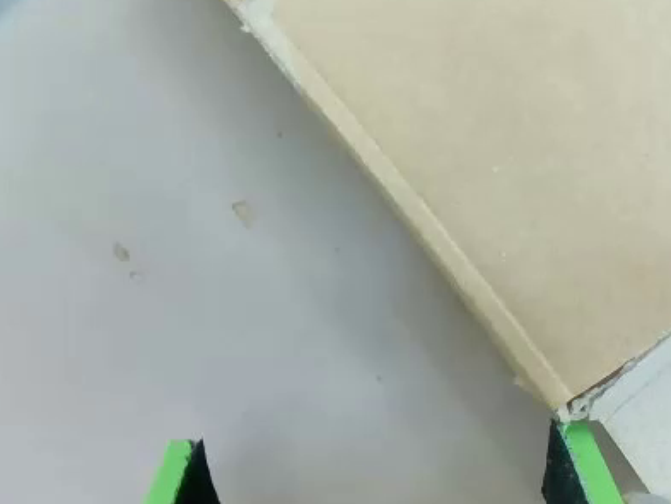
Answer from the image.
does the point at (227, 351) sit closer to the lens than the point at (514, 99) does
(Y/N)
N
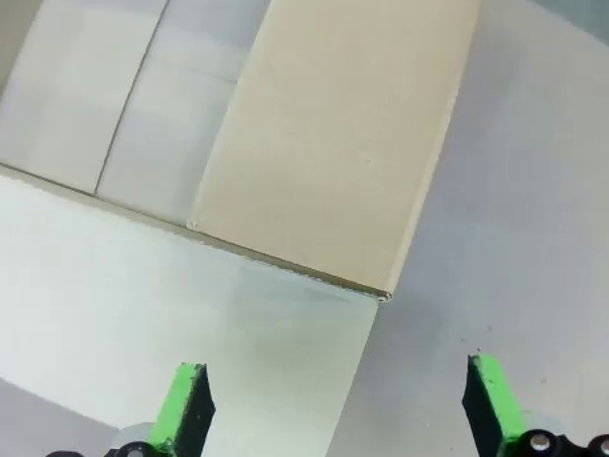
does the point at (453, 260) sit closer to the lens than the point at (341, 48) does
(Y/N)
N
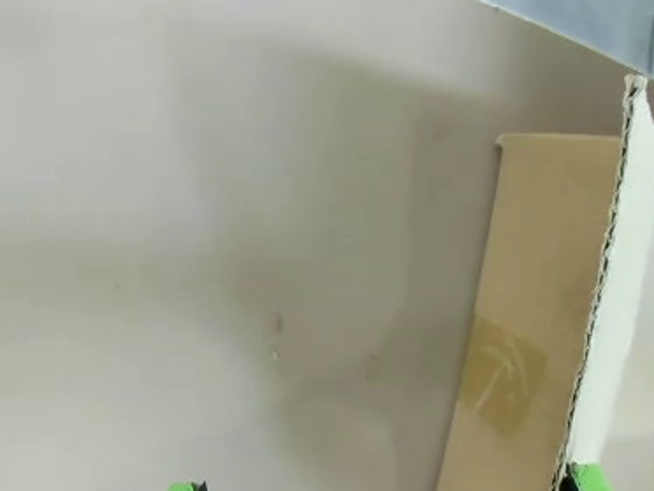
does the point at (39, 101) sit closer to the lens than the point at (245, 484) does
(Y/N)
Y
